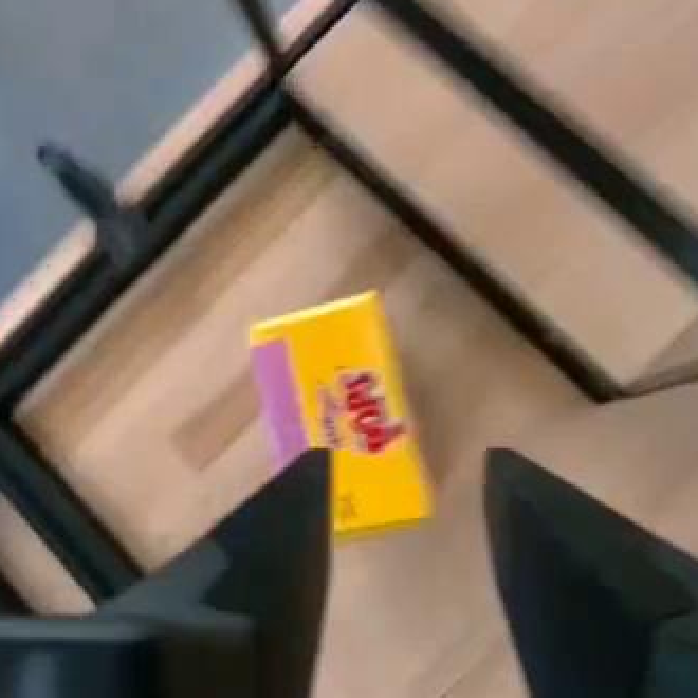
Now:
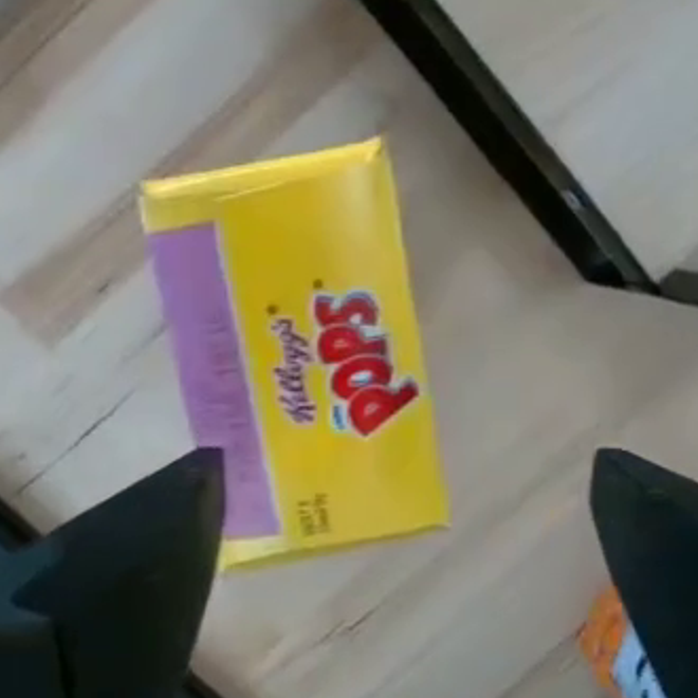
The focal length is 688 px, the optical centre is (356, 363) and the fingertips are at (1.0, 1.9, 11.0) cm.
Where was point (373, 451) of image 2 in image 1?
[379, 465]
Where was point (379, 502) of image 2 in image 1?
[385, 499]
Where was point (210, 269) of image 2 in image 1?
[286, 367]
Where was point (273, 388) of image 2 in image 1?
[319, 428]
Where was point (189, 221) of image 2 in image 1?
[271, 338]
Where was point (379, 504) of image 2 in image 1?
[385, 501]
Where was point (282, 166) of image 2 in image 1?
[324, 311]
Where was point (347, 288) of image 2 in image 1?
[360, 369]
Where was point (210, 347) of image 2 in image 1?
[284, 408]
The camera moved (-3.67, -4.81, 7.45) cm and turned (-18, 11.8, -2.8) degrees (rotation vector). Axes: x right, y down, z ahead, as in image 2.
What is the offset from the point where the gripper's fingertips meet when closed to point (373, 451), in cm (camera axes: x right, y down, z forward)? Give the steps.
Same point in image 1: (379, 465)
Lens distortion: small
With the camera's turn undone = (379, 465) rotated by (18, -11.8, 2.8) degrees = (235, 244)
Shift in y = 244 - 451 = -207 px
Pixels from centre = 244 - 363 = -119 px
Depth = (focal length * move down - pixels from centre * move ahead) / shift = (688 * (-4.81) - (-119) * 7.45) / (-207) = (-3309.28 - (-886.55)) / (-207) = -2422.73 / (-207) = 11.7 cm
Right of the camera = (x - centre x) * depth / focal length = (373 - 356) * 11.7 / 688 = 0.3 cm
Down from the camera = (y - centre y) * depth / focal length = (451 - 363) * 11.7 / 688 = 1.5 cm
From the fingertips = (right, down, depth) - fingertips = (0.3, 1.5, 11.7) - (1.0, 1.9, 11.0) = (-0.7, -0.4, 0.7) cm
Between the fingers? maybe
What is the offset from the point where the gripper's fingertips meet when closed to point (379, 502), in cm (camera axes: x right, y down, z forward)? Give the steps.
Same point in image 1: (385, 499)
Lens distortion: small
With the camera's turn undone = (385, 499) rotated by (18, -11.8, 2.8) degrees = (240, 278)
Shift in y = 278 - 502 = -224 px
Pixels from centre = 278 - 363 = -85 px
Depth = (focal length * move down - pixels from centre * move ahead) / shift = (688 * (-4.81) - (-85) * 7.45) / (-224) = (-3309.28 - (-633.25)) / (-224) = -2676.03 / (-224) = 11.9 cm
Right of the camera = (x - centre x) * depth / focal length = (379 - 356) * 11.9 / 688 = 0.4 cm
Down from the camera = (y - centre y) * depth / focal length = (502 - 363) * 11.9 / 688 = 2.4 cm
From the fingertips = (right, down, depth) - fingertips = (0.4, 2.4, 11.9) - (1.0, 1.9, 11.0) = (-0.6, 0.5, 0.9) cm
Between the fingers? maybe
